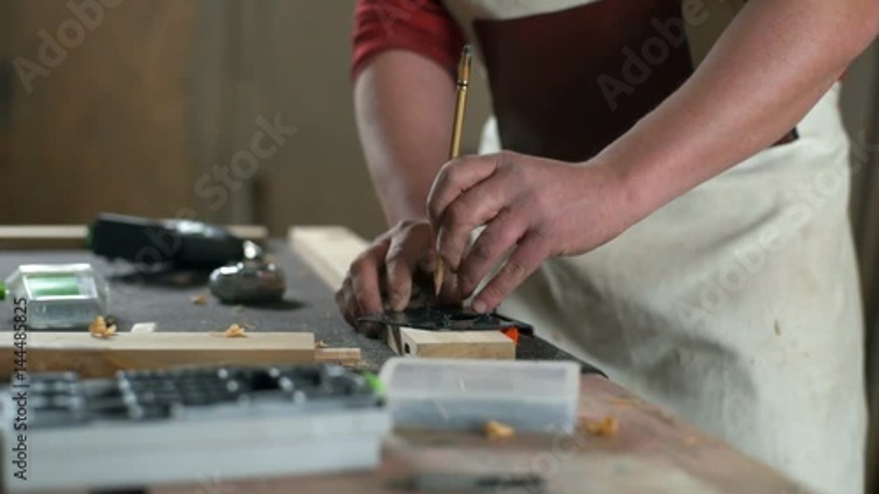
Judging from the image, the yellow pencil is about seven inches long.
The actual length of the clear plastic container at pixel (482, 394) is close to four inches.
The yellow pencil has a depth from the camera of forty-six inches.
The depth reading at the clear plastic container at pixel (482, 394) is thirty-seven inches.
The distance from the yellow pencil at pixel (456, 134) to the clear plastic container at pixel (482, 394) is eleven inches.
